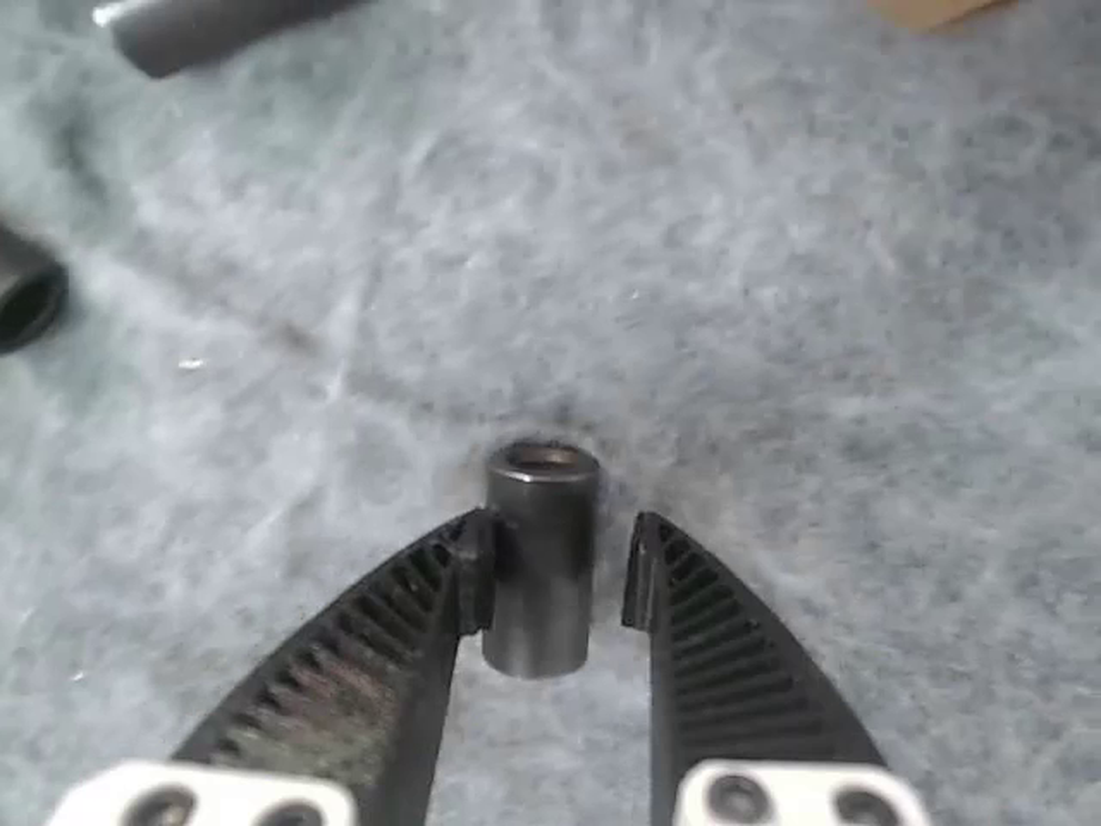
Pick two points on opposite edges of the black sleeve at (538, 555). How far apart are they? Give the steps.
Physical size ≈ 3.7 cm
Opposite edges: (531, 676), (546, 441)
Apparent size = sqrt((546 - 531)^2 + (676 - 441)^2) = 235 px
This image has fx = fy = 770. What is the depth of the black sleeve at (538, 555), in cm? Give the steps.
Depth = focal length * physical size / apparent size = 770 * 3.7 / 235 = 12.1 cm
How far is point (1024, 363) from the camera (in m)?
0.13
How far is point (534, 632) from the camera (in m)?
0.12
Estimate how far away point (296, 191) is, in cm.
12.3
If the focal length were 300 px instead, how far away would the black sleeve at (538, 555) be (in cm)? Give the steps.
Depth = focal length * physical size / apparent size = 300 * 3.7 / 235 = 4.7 cm
